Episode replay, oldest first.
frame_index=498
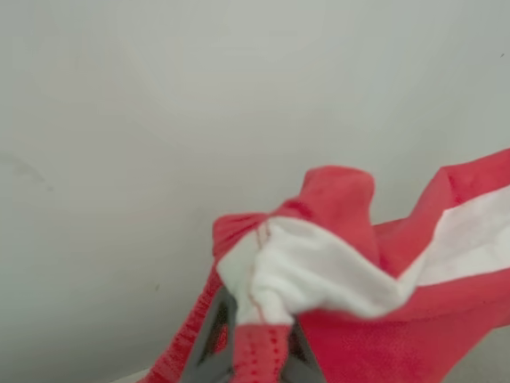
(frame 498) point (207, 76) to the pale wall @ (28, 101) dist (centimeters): 10.7
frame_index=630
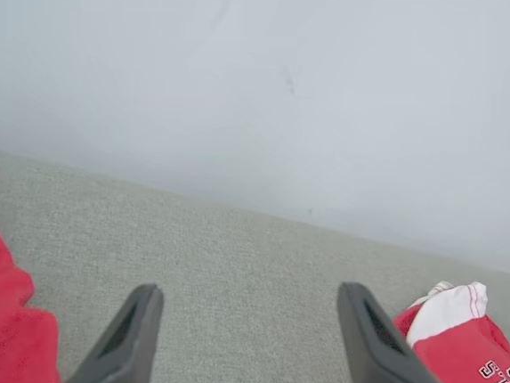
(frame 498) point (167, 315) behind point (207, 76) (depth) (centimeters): 15.8
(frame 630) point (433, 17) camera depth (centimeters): 54.1
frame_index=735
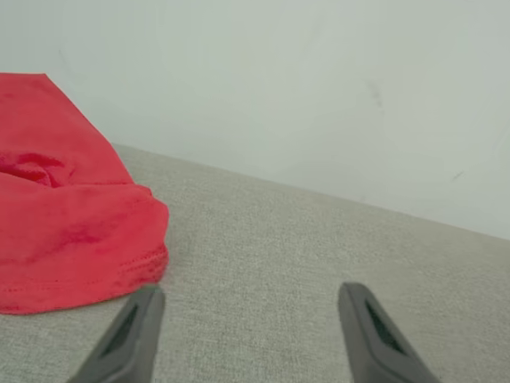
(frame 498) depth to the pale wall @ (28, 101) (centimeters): 23.5
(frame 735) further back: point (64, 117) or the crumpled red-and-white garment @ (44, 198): point (64, 117)
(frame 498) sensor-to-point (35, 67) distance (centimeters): 22.6
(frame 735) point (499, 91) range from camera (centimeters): 60.6
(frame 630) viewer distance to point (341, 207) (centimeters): 71.0
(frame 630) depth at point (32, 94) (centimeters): 51.0
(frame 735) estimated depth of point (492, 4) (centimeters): 55.7
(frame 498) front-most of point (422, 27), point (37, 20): point (37, 20)
